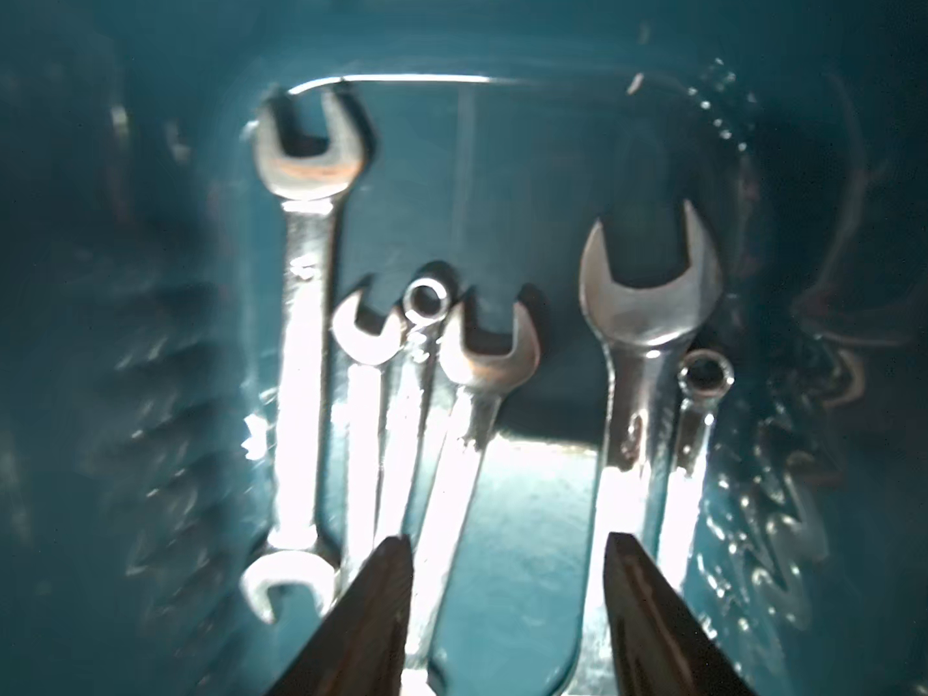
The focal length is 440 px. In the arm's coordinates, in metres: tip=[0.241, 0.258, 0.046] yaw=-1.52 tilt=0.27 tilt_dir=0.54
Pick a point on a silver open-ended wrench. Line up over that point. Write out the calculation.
Silver open-ended wrench: at (312, 183)
Going straight down, the gripper lands at: (521, 466)
Error right in the image ~ -0.055 m
Error up in the image ~ 0.077 m
Image right, in the arm's axes = (cos(yaw), sin(yaw)) = (cos(-1.52), sin(-1.52)) = (0.051, -0.999)
Image up, in the arm's axes = (-sin(yaw), cos(yaw)) = (0.999, 0.051)
Move = error right * image right + error up * image up = -0.055 * (0.051, -0.999) + 0.077 * (0.999, 0.051) = (0.074, 0.059) m
Goal = tip + move = (0.241, 0.258) + (0.074, 0.059) = (0.315, 0.317) m
Distance to move = sqrt(0.074**2 + 0.059**2) = 0.095 m
Already lined up (within 0.02 m)? 0.095 >= 0.02, so no
